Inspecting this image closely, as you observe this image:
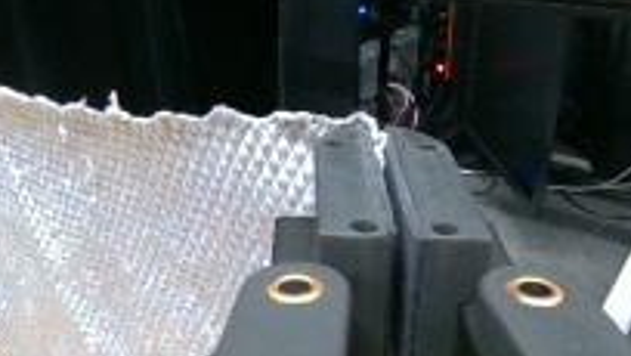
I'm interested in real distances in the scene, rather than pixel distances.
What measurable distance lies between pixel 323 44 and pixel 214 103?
0.288m

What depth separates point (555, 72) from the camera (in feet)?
4.764

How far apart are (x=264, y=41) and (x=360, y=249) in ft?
4.492

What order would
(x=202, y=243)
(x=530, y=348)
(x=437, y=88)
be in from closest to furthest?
(x=530, y=348), (x=202, y=243), (x=437, y=88)

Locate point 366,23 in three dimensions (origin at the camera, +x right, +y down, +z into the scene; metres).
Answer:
(0.135, -0.409, 1.768)

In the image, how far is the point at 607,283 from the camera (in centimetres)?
154.2

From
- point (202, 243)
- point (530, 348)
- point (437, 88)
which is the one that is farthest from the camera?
point (437, 88)

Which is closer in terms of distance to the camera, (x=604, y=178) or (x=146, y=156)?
(x=146, y=156)

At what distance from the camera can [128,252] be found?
0.174 meters

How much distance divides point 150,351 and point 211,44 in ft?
4.557

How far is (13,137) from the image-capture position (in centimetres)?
18.8

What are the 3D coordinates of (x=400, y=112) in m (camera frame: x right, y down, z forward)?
(0.237, -0.182, 1.872)

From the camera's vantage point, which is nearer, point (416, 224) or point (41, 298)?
point (416, 224)

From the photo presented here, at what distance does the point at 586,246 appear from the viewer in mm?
1679

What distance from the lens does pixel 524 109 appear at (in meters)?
1.630

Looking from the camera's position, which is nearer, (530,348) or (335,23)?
(530,348)

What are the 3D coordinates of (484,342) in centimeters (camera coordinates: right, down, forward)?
(1.8, 1.7, 7.2)

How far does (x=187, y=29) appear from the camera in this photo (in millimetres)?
1537

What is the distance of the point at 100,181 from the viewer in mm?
175

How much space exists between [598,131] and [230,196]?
195.8cm

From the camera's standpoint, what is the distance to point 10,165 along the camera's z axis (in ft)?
0.623
